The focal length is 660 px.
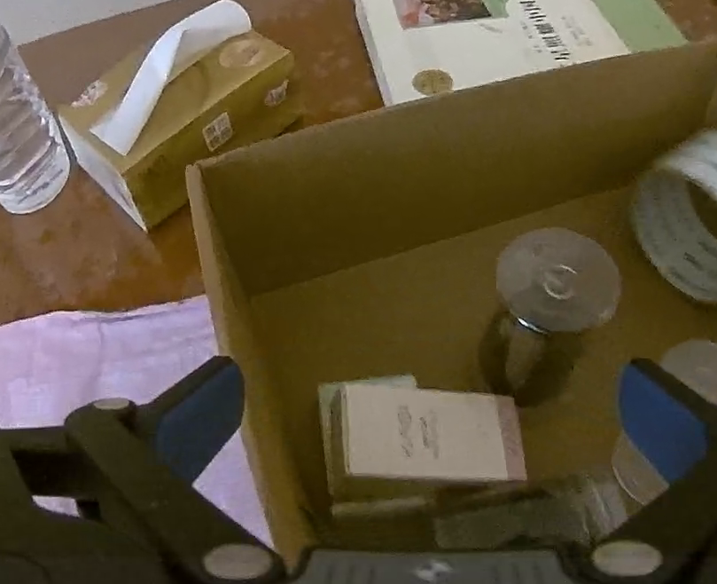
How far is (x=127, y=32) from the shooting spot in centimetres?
46.2

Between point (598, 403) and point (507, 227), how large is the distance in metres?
0.105

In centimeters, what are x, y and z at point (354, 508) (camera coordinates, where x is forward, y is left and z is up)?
(25.2, 0.3, -8.5)

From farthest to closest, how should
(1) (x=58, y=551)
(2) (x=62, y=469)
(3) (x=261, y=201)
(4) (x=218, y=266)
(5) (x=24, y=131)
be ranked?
(5) (x=24, y=131) → (3) (x=261, y=201) → (4) (x=218, y=266) → (2) (x=62, y=469) → (1) (x=58, y=551)

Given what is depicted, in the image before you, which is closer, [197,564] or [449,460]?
[197,564]

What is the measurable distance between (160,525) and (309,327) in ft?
0.810

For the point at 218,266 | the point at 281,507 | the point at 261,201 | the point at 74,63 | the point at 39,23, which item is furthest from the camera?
the point at 39,23

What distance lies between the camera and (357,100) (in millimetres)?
398

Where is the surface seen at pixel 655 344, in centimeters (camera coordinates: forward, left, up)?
(29.8, -14.3, -2.8)

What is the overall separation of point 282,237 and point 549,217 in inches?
5.61

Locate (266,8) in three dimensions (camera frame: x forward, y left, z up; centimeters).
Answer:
(46.0, 7.3, 20.9)

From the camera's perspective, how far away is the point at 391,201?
29.6cm

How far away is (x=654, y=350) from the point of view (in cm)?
29.7

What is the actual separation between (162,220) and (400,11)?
0.210 meters

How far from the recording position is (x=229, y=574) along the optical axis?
0.207 feet

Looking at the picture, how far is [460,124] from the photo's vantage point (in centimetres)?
27.0

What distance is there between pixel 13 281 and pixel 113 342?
0.086 metres

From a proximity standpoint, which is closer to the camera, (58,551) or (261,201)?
(58,551)

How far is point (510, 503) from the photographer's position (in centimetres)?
23.6

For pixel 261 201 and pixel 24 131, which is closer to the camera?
pixel 261 201

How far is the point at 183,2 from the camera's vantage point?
1.570 feet

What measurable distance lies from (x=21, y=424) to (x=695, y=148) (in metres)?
0.348

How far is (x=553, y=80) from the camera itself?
0.865ft
